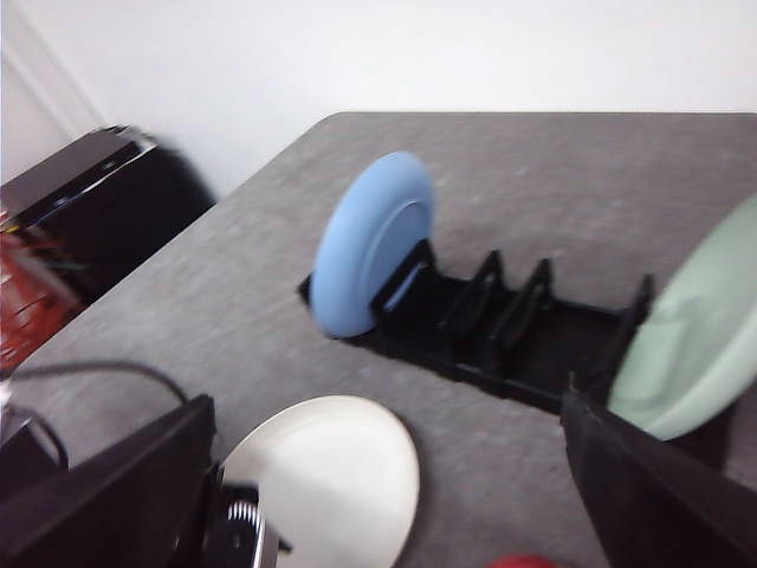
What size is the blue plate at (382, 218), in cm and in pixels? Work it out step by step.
Real size ~ 18.3 cm
Edges: (318, 325), (420, 163)
Apparent size = sqrt((420 - 318)**2 + (325 - 163)**2) = 191 px
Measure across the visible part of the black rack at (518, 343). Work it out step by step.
Real size ~ 22.9 cm
Edges: (370, 307), (626, 348)
Apparent size = sqrt((626 - 370)**2 + (348 - 307)**2) = 259 px
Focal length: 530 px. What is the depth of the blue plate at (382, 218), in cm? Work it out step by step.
Depth = focal length * real size / apparent size = 530 * 18.3 / 191 = 50.8 cm
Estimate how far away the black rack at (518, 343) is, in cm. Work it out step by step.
Depth = focal length * real size / apparent size = 530 * 22.9 / 259 = 46.9 cm
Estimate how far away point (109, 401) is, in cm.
67.0
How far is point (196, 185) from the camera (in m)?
1.83
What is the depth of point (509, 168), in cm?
74.8
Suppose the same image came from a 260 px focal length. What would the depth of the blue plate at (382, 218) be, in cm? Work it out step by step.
Depth = focal length * real size / apparent size = 260 * 18.3 / 191 = 24.9 cm
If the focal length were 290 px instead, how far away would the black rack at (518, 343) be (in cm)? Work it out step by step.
Depth = focal length * real size / apparent size = 290 * 22.9 / 259 = 25.6 cm
